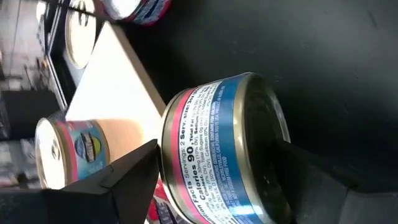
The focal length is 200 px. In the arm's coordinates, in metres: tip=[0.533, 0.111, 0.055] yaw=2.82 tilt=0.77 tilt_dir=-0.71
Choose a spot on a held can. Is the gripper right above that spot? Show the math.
Held can: at (224, 149)
Going straight down, the gripper lands at: (219, 148)
Error right in the image ≈ 0.019 m
Error up in the image ≈ 0.006 m
Image right, in the arm's axes = (cos(yaw), sin(yaw)) = (cos(2.82), sin(2.82)) = (-0.949, 0.316)
Image up, in the arm's axes = (-sin(yaw), cos(yaw)) = (-0.316, -0.949)
Move = error right × image right + error up × image up = 0.019 × (-0.949, 0.316) + 0.006 × (-0.316, -0.949) = (-0.020, 0.000) m
Goal = tip + move = (0.533, 0.111) + (-0.020, 0.000) = (0.513, 0.111) m
Length of the move = √((-0.020)² + 0.000²) = 0.02000 m
Lined up (within 0.02 m)? 0.02000 ≥ 0.02, so no
